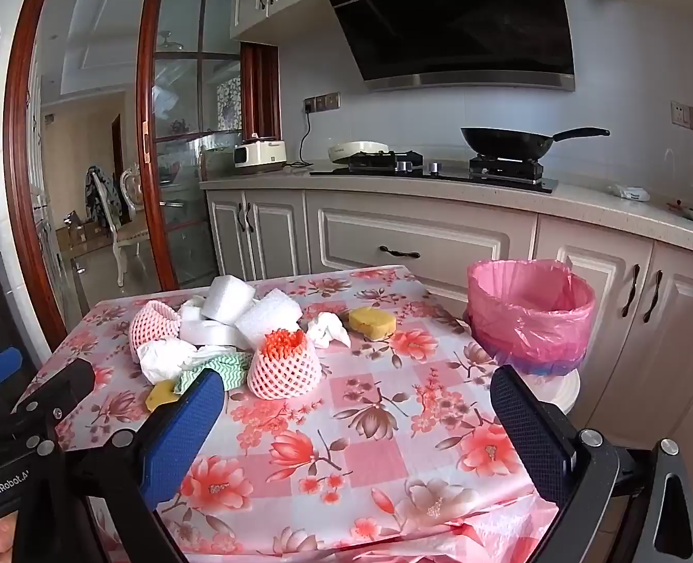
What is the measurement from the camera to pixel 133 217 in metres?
2.93

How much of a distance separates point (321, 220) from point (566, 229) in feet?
2.44

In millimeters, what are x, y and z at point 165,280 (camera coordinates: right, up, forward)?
(-993, 4, 1557)

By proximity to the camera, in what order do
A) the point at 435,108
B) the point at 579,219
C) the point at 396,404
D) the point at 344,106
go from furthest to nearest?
the point at 344,106
the point at 435,108
the point at 579,219
the point at 396,404

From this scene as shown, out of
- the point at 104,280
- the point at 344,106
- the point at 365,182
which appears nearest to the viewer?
the point at 365,182

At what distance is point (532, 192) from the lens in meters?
0.60

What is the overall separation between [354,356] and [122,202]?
12.671 ft

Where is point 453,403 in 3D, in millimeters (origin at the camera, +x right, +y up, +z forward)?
(128, -146, 350)

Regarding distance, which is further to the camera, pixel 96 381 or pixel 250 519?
pixel 96 381

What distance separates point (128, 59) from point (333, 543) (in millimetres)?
5619

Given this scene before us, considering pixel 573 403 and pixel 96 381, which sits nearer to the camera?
pixel 96 381

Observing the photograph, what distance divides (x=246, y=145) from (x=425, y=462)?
1585 millimetres

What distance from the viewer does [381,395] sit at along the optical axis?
373 mm

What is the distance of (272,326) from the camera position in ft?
1.35

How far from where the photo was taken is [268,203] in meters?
1.20

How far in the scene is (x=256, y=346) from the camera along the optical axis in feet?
1.31

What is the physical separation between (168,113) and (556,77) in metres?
1.80

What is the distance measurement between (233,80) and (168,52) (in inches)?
18.91

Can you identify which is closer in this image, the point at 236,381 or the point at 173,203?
the point at 236,381

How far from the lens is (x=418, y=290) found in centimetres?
63.8

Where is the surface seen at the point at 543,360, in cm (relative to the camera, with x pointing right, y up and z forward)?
(29.7, -11.9, 40.6)

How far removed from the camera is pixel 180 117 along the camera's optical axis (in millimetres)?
1427

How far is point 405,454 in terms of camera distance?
0.29 m
